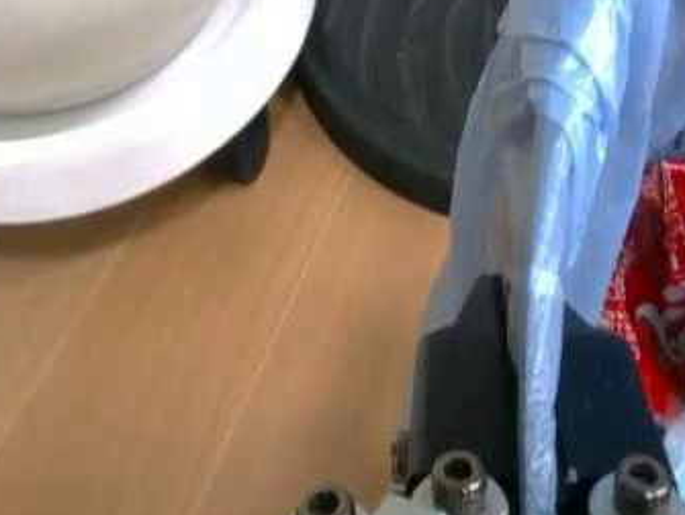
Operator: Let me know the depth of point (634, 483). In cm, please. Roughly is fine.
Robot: 8 cm.
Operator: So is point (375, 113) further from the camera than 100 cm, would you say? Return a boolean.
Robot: False
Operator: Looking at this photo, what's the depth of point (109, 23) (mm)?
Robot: 422 mm.
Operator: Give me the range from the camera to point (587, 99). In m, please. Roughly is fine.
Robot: 0.10 m.
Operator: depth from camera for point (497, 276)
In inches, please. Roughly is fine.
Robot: 5 in.
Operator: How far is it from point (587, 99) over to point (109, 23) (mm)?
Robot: 372 mm.
